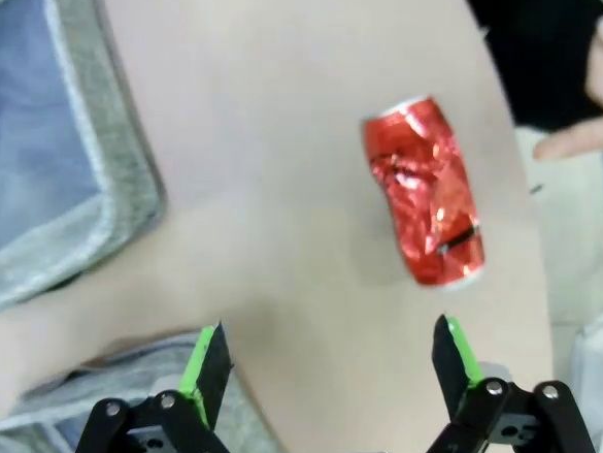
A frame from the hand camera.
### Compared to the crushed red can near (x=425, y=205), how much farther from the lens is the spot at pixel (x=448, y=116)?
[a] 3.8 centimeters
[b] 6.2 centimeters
a

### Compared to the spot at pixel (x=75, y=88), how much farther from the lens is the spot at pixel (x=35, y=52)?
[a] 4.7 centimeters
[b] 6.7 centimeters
b

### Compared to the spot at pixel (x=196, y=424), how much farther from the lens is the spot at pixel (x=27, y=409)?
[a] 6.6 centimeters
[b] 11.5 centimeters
b

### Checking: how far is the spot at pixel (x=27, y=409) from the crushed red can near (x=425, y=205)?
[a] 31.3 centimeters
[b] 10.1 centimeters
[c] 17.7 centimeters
a

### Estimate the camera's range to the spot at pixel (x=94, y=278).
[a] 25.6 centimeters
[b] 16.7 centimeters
a

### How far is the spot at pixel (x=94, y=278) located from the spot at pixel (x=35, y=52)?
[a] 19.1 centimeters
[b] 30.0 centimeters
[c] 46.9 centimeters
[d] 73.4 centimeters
a

